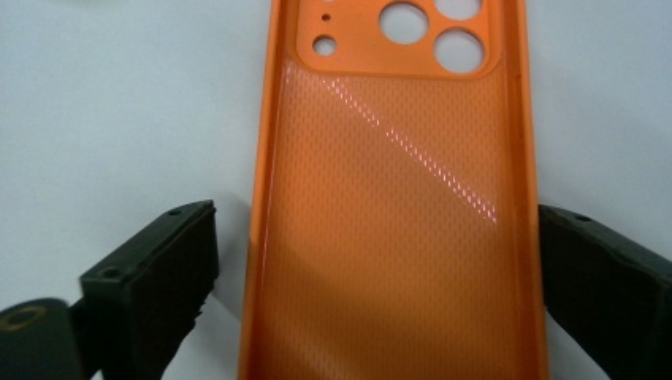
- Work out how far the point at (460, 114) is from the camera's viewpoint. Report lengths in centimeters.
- Approximately 10.5 cm
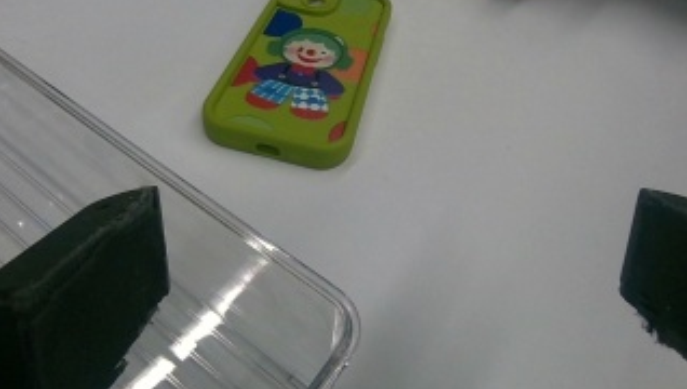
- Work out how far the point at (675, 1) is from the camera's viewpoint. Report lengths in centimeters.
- Approximately 37.4 cm
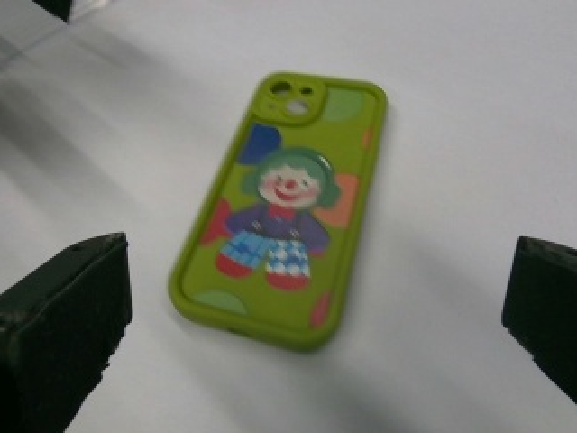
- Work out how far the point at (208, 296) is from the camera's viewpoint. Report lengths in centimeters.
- Approximately 16.5 cm
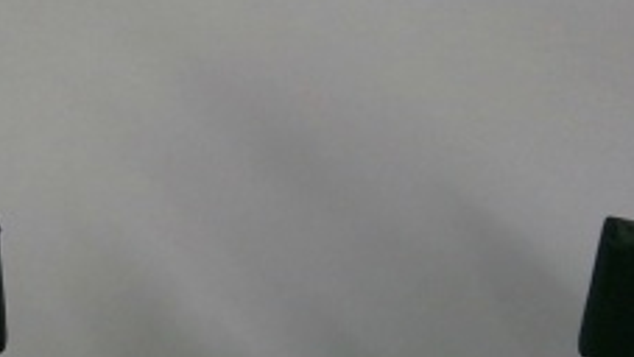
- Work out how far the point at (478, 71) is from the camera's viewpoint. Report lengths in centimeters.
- Approximately 18.5 cm
